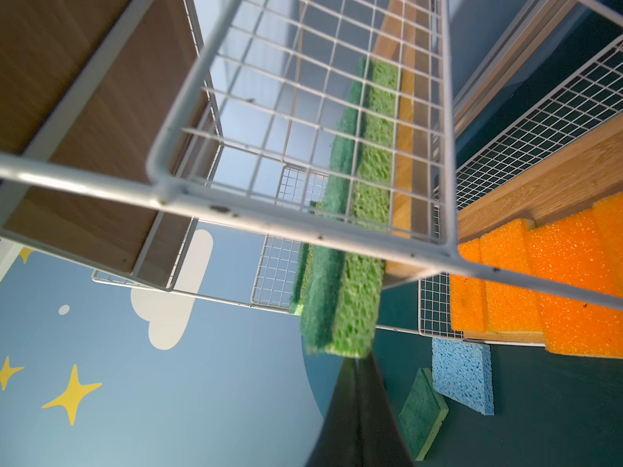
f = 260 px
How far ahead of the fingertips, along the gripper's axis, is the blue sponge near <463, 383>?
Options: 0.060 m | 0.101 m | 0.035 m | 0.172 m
0.172 m
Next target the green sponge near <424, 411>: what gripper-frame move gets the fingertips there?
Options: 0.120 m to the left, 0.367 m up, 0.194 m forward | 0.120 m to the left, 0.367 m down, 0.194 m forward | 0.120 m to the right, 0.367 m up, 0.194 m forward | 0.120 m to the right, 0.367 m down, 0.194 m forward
0.120 m to the right, 0.367 m down, 0.194 m forward
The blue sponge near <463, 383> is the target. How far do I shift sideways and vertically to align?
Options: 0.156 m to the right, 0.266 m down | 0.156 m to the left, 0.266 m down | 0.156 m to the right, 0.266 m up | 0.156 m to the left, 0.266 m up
0.156 m to the right, 0.266 m down
